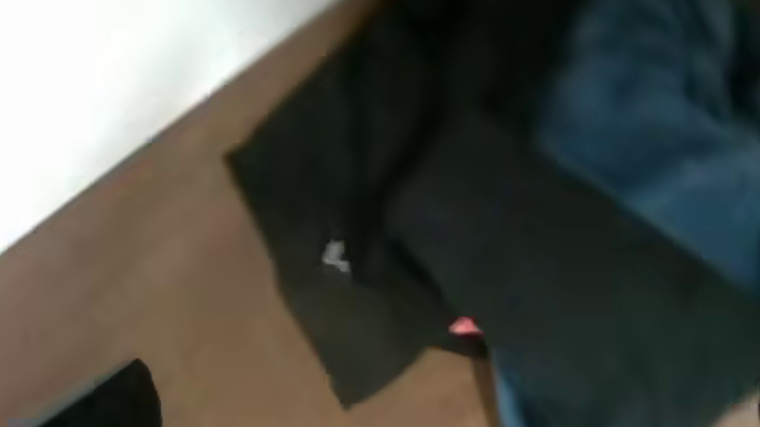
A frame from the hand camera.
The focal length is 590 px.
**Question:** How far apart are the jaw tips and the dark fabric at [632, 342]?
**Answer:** 288 mm

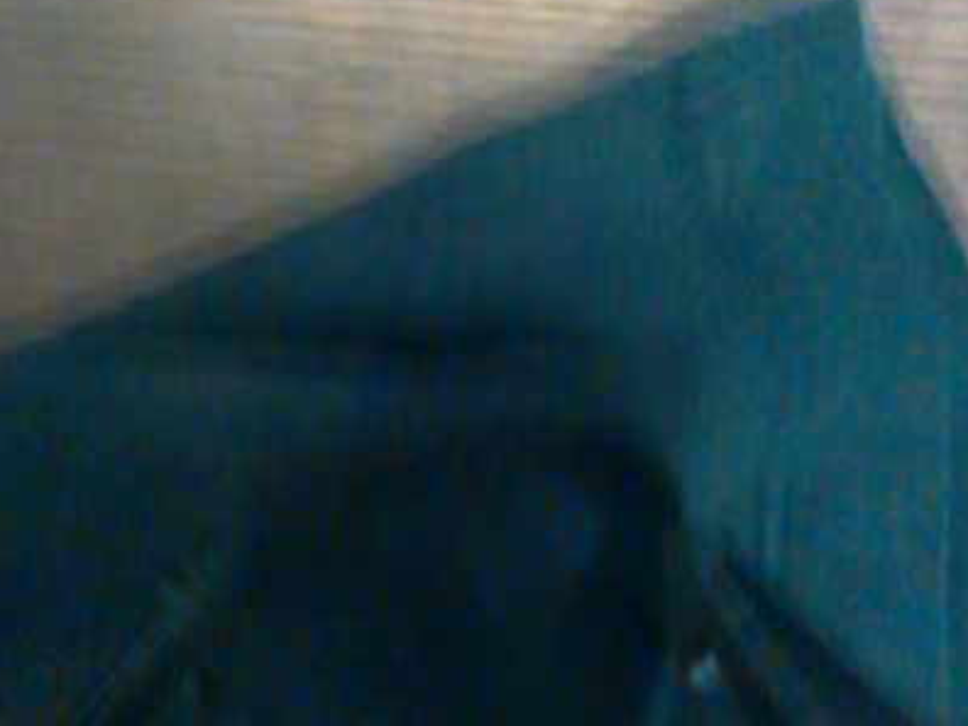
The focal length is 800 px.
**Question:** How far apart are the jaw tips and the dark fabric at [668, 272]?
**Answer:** 50 mm

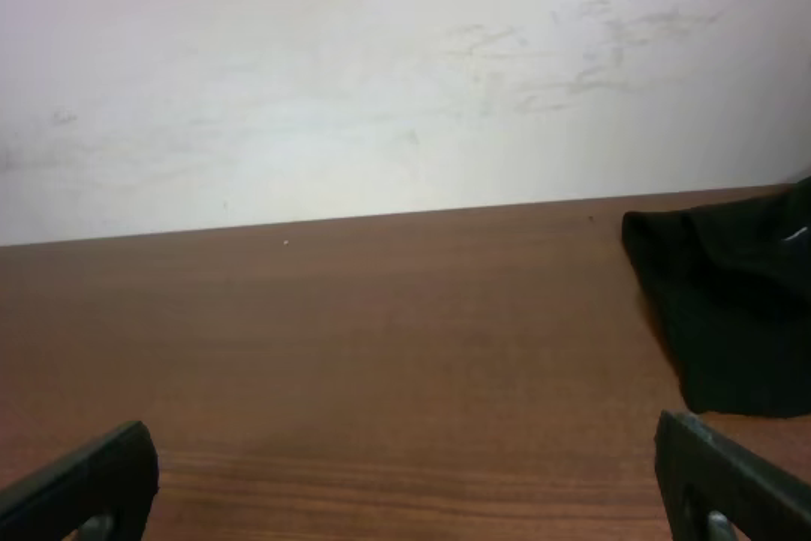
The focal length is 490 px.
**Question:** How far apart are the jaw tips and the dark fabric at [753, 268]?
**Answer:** 348 mm

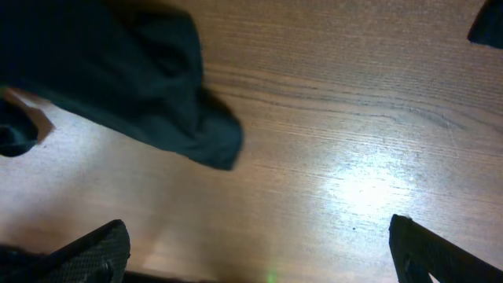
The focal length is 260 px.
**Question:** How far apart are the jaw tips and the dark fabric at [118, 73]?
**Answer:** 212 mm

